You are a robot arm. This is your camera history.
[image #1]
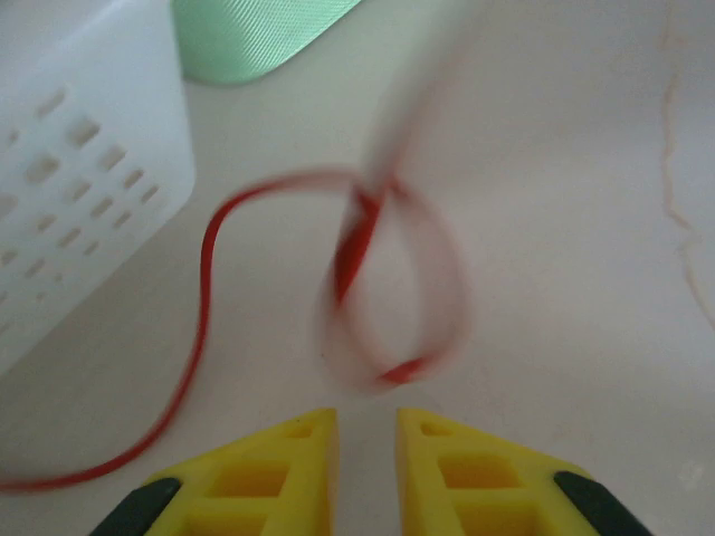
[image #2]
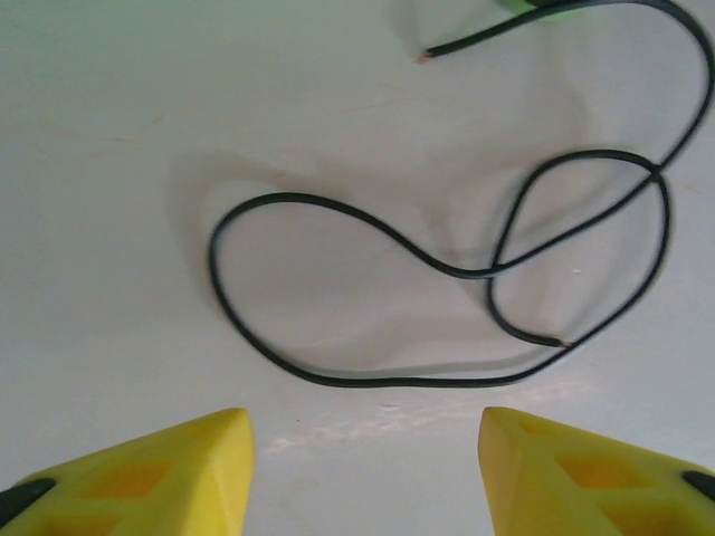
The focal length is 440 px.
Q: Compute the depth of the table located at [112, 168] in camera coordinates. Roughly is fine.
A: 0.14 meters
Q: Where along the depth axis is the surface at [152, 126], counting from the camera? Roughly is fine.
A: 0.14 meters
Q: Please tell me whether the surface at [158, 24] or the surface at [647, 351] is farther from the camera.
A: The surface at [647, 351]
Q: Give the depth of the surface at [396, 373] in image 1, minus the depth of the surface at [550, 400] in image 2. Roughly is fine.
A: -0.02 meters
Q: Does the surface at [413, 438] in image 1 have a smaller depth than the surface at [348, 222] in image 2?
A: Yes
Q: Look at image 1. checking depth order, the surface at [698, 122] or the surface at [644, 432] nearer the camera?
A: The surface at [644, 432]
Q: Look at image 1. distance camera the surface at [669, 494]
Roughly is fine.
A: 0.13 meters
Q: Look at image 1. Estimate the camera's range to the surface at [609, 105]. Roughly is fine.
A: 0.17 meters
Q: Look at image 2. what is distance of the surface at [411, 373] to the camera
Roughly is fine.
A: 0.16 meters
